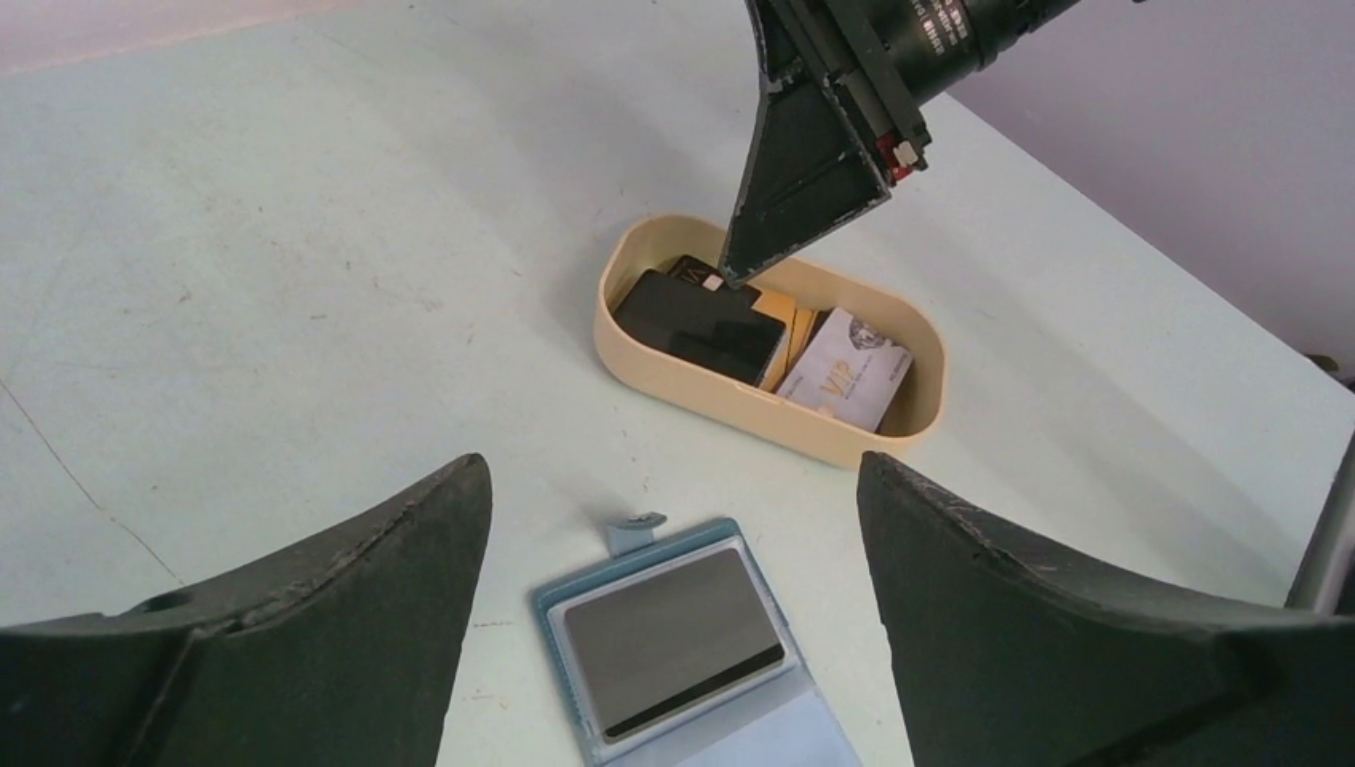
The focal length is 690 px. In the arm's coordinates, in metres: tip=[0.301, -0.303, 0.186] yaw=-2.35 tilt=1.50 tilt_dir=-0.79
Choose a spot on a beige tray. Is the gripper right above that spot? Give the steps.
Beige tray: pixel (660, 238)
Where the gripper would land: (590, 657)
Gap right in the picture: about 0.020 m
Gap up in the picture: about 0.222 m
Picture right, in the arm's axes = (cos(yaw), sin(yaw)) = (cos(-2.35), sin(-2.35)) = (-0.703, -0.711)
Picture up, in the arm's axes = (-sin(yaw), cos(yaw)) = (0.711, -0.703)
Move = gap right * picture right + gap up * picture up = 0.020 * (-0.703, -0.711) + 0.222 * (0.711, -0.703) = (0.144, -0.170) m
New position = tip + move = (0.301, -0.303) + (0.144, -0.170) = (0.445, -0.473) m
Distance to move = sqrt(0.144^2 + (-0.170)^2) = 0.223 m
Lined up (within 0.02 m)? 0.223 >= 0.02, so no
